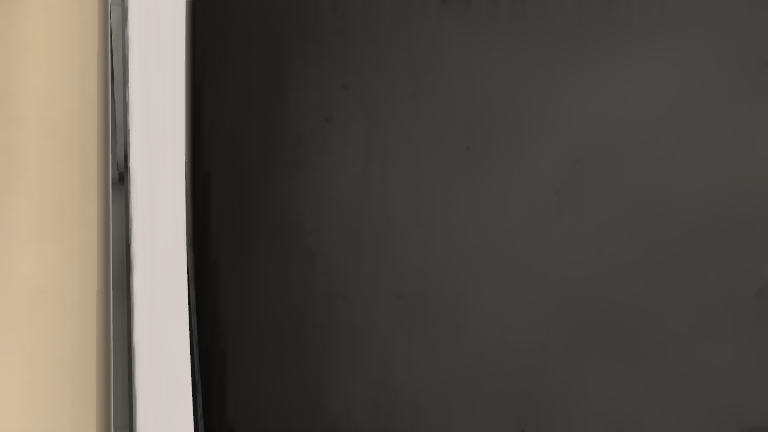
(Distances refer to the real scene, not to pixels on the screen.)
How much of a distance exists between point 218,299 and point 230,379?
0.367ft

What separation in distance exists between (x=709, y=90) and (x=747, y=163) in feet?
0.053

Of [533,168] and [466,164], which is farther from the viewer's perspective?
[466,164]

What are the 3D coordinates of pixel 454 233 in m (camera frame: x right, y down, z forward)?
(0.025, 0.006, 0.180)

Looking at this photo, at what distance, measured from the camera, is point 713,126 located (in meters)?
0.100

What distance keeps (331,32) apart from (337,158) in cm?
7.0

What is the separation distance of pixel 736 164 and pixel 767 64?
1.8 cm

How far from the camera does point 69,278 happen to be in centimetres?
24.7

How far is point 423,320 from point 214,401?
1.983 feet

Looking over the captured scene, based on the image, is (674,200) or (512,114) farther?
(512,114)

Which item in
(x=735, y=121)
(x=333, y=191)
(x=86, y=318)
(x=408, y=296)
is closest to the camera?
(x=735, y=121)

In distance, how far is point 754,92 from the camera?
94 mm

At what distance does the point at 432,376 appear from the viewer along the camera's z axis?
0.641 feet

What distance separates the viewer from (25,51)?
286 mm

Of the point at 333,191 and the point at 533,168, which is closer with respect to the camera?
the point at 533,168

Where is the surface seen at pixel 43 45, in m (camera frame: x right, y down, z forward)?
(-0.191, -0.096, 0.291)

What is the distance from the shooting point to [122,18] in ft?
3.534

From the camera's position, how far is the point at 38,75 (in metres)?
0.283

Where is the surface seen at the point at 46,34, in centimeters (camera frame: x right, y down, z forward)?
(-19.2, -10.3, 29.5)

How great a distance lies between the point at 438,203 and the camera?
189mm

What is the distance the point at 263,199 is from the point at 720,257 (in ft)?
1.223

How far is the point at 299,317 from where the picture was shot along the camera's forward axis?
34.7 centimetres

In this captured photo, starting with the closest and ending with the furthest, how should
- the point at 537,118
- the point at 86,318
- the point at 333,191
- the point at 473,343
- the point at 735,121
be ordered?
the point at 735,121 → the point at 537,118 → the point at 473,343 → the point at 86,318 → the point at 333,191
